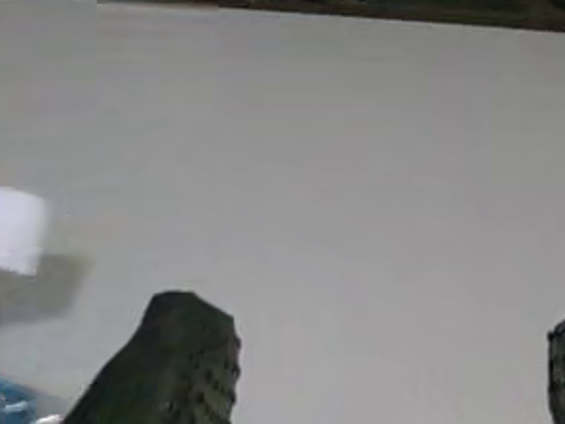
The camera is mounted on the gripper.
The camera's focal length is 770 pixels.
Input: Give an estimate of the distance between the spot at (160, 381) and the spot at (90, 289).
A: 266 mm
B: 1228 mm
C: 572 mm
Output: A
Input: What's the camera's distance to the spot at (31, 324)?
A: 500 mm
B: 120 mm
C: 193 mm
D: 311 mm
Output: D
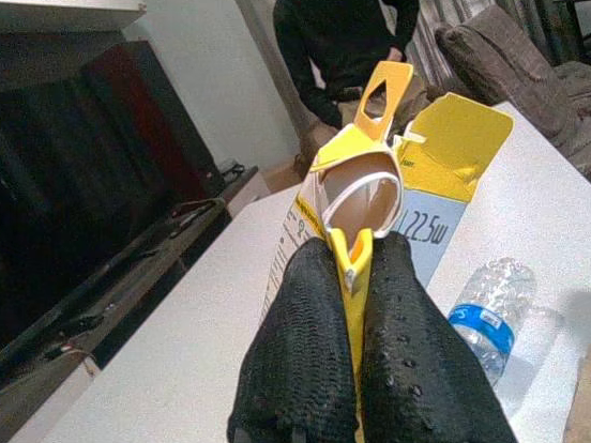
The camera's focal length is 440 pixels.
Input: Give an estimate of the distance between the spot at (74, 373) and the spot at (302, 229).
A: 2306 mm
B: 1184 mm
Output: B
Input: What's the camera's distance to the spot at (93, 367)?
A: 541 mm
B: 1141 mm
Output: B
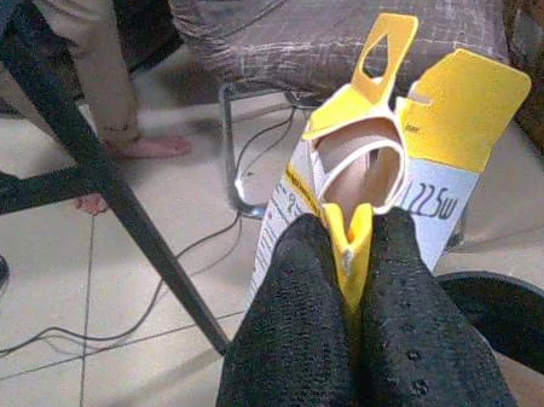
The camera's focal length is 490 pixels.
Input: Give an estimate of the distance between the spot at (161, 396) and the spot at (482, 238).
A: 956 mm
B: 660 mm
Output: B
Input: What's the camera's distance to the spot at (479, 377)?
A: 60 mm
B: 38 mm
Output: A
